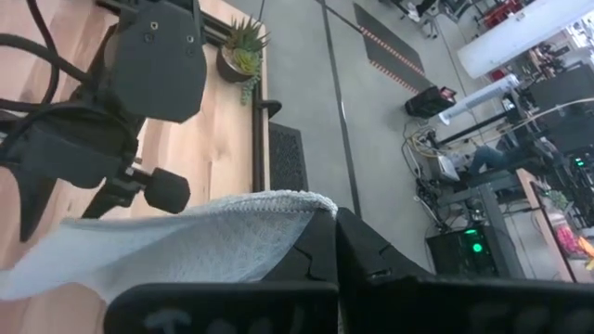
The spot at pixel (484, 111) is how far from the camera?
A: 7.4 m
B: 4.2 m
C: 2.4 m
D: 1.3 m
B
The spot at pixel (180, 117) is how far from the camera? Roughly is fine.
0.2 m.
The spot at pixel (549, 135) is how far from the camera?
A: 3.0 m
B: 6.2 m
A
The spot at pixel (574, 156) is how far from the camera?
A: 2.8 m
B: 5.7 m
A
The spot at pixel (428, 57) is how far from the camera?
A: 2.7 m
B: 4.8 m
B
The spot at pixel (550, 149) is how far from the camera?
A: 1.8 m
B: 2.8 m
B
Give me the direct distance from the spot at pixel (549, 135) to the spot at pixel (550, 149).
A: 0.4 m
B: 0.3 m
A
